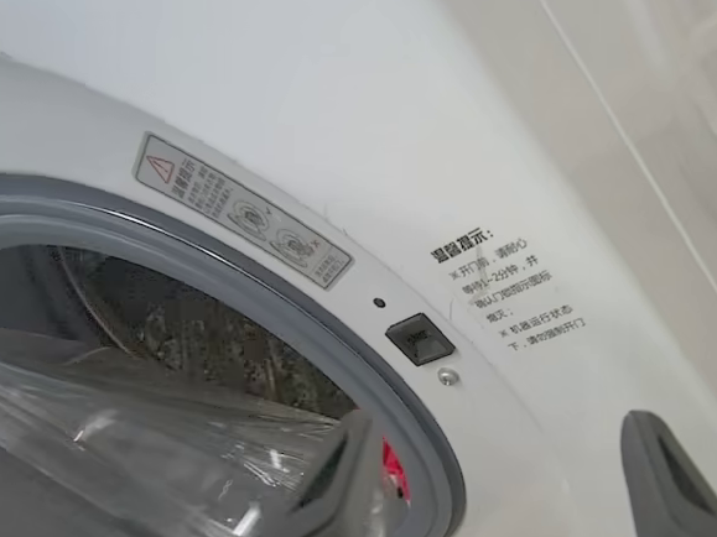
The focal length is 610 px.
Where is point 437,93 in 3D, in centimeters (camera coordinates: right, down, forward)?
(2.0, -4.3, 16.0)

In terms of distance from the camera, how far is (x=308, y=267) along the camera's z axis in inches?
9.92

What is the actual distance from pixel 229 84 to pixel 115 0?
0.111ft

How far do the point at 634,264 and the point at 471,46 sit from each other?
0.08m

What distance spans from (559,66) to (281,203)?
10.8 cm

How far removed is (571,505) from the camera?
0.896ft

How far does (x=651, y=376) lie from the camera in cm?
18.5

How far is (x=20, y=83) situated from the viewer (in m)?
0.25

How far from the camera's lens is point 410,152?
17.3 cm

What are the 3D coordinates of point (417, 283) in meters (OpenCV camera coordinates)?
(0.019, 0.005, 0.202)

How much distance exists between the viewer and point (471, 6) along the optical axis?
0.508 ft

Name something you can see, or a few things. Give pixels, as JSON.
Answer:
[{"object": "grey rubber ring", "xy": [185, 255]}]

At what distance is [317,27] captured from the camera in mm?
164

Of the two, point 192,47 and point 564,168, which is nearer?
point 564,168

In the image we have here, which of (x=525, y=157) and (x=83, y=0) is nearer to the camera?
(x=525, y=157)

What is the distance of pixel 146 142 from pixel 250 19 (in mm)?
88

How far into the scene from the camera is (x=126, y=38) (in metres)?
0.19

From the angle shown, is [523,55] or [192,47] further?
[192,47]
